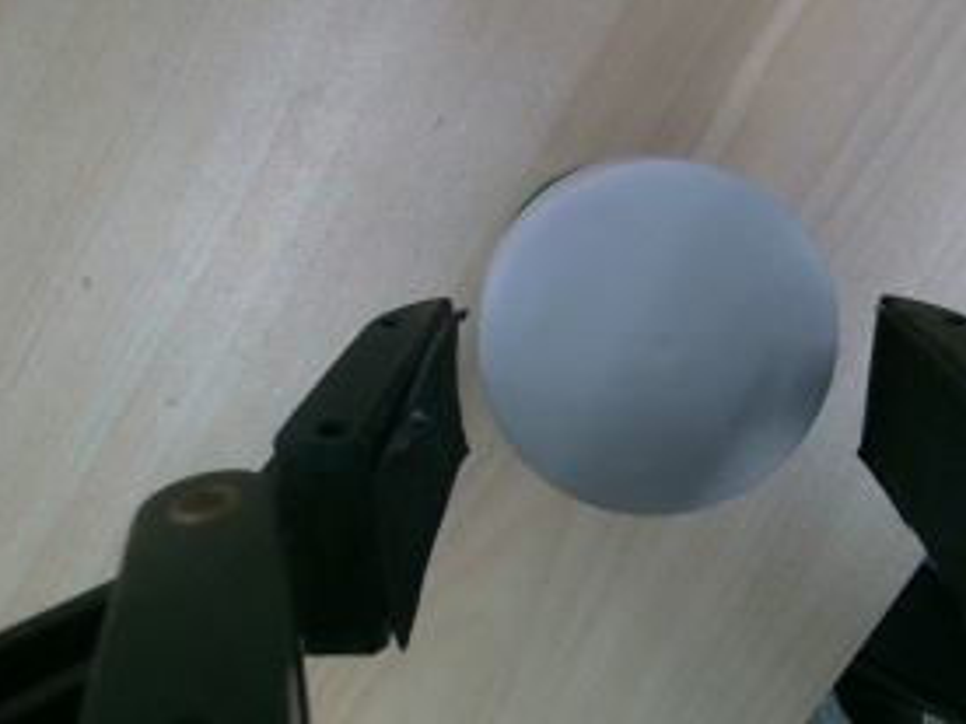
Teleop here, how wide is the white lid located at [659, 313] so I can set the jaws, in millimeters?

approximately 43 millimeters

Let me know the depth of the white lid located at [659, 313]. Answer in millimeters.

approximately 89 millimeters

